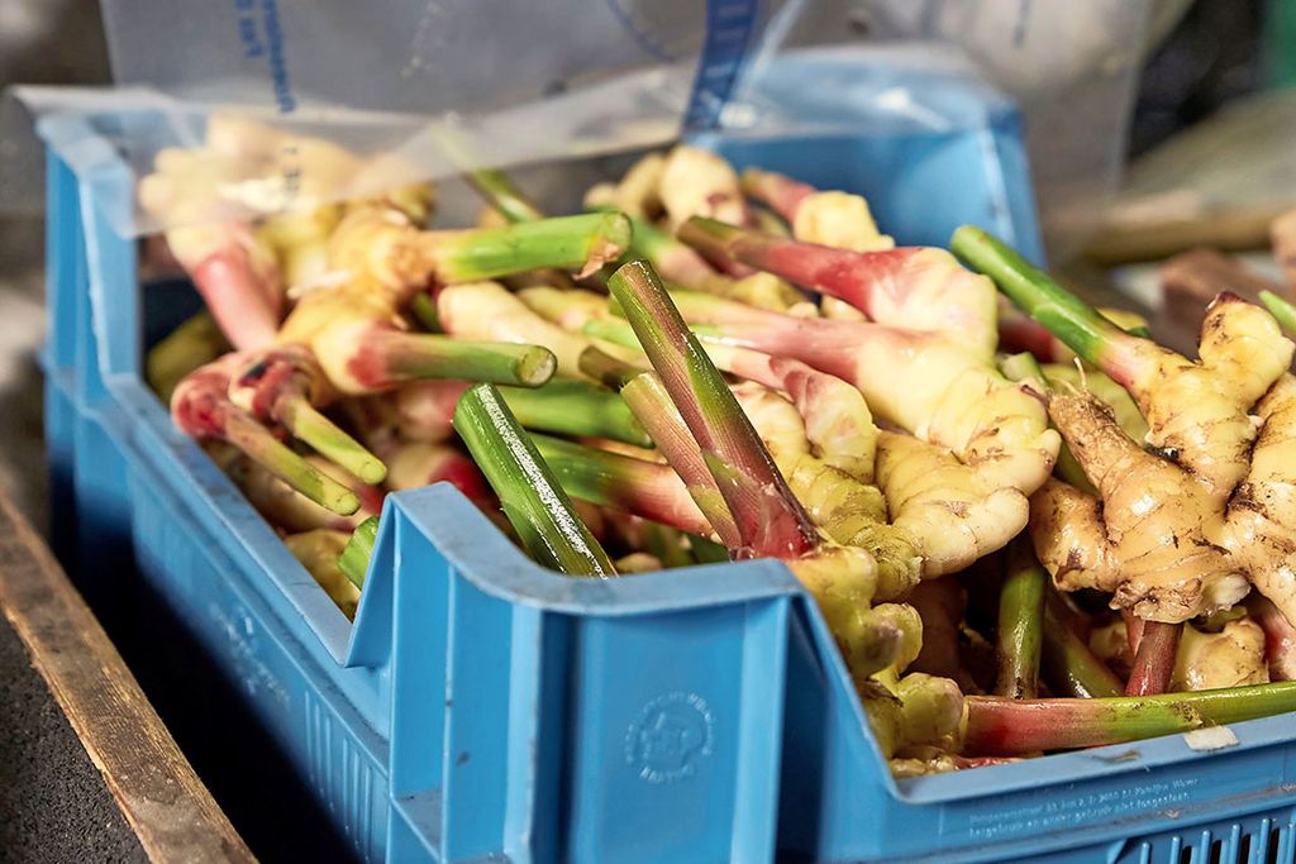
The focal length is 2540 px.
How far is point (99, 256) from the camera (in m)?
1.005
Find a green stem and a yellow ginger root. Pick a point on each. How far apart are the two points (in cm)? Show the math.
Green stem: at (714, 420), depth ≈ 73.9 cm
Yellow ginger root: at (896, 344), depth ≈ 84.7 cm
Difference in the image plane ≈ 6.8 cm
Depth difference = 84.7 - 73.9 = 10.8 cm
Total distance = √(difference in the image plane² + depth difference²) = √(6.8² + 10.8²) = 12.8 cm
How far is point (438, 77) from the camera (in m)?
1.041
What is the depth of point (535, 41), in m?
1.057
